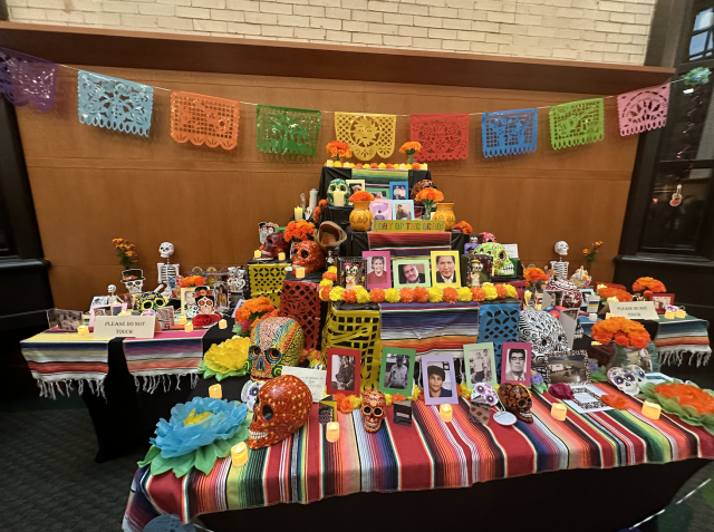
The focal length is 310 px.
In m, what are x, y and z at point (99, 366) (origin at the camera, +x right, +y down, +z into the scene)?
(-1.91, 0.75, 2.28)

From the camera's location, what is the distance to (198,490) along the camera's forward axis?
1.25 metres

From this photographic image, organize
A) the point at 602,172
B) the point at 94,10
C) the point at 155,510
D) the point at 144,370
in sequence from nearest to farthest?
1. the point at 155,510
2. the point at 144,370
3. the point at 94,10
4. the point at 602,172

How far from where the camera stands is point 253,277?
8.98 ft

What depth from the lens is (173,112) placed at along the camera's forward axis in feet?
9.91

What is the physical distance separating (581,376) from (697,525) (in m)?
1.15

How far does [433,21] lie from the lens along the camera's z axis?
3.35 metres

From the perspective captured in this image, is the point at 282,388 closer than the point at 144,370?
Yes

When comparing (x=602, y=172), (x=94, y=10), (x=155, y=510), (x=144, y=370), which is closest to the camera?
(x=155, y=510)

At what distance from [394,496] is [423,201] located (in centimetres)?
194

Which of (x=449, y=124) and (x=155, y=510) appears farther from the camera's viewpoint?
(x=449, y=124)

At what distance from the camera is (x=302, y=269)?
2.36 metres

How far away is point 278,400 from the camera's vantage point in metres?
1.43

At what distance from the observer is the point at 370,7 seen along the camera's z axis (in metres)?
3.24

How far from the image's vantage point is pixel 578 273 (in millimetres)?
3686

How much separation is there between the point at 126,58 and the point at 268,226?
2075 mm

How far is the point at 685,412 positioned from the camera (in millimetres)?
1671

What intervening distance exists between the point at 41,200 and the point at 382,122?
145 inches

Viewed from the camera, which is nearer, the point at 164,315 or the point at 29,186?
the point at 164,315

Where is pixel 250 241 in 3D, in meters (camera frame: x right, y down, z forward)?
(-1.27, -0.29, 3.64)

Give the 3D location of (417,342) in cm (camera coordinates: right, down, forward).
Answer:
(38, 48, 191)

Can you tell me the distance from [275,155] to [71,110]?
2.01m

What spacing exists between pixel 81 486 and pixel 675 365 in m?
5.87
